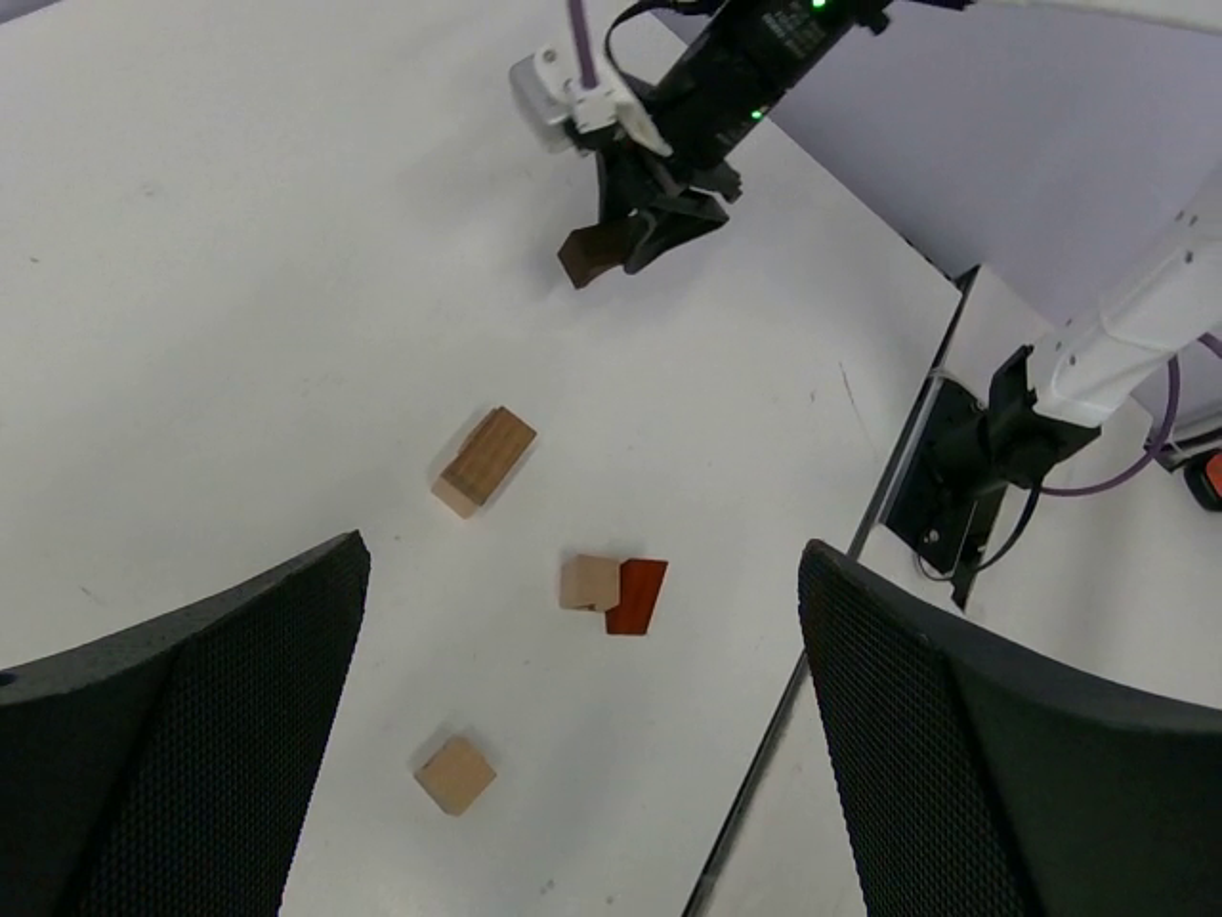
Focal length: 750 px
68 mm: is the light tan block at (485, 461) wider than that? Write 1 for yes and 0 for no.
0

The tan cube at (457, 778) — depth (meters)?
about 0.407 m

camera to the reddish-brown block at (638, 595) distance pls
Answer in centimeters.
about 49.4 cm

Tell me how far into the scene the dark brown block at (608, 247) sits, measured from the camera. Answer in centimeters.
about 50.2 cm

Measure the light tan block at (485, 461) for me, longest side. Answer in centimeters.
about 7.2 cm

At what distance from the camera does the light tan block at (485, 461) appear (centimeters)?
about 46.2 cm

